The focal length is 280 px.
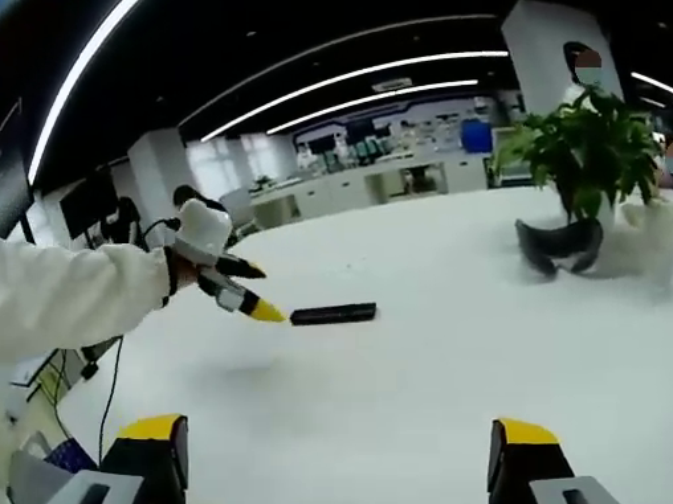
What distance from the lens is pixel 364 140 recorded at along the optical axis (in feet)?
15.147

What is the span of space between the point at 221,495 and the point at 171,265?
0.901ft

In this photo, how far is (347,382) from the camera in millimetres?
309

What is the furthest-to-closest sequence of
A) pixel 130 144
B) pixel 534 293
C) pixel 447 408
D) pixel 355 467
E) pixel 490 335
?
pixel 130 144
pixel 534 293
pixel 490 335
pixel 447 408
pixel 355 467

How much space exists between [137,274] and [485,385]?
40.3cm

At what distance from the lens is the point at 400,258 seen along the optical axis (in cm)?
60.1

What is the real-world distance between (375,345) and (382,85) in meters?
5.014

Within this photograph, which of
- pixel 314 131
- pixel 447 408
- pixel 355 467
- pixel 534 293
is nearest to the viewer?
pixel 355 467

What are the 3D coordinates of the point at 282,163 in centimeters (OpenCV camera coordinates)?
(-97.9, -165.8, 494.6)

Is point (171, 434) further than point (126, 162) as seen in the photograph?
No

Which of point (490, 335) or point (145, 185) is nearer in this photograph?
point (490, 335)

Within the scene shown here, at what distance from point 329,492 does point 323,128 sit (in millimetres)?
5183

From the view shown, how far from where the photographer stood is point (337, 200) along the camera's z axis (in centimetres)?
268.6

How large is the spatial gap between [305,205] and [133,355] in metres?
2.414

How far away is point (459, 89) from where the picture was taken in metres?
3.836

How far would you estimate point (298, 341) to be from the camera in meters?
0.417

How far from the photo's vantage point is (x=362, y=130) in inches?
182.34

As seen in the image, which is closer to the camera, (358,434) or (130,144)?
(358,434)

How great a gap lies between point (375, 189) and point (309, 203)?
27.40 inches

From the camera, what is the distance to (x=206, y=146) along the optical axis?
4108 mm

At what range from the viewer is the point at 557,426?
0.160 meters

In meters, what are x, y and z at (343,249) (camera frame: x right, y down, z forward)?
(0.020, -0.007, 0.753)

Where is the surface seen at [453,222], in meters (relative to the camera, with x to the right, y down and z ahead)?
(0.321, -0.086, 0.724)
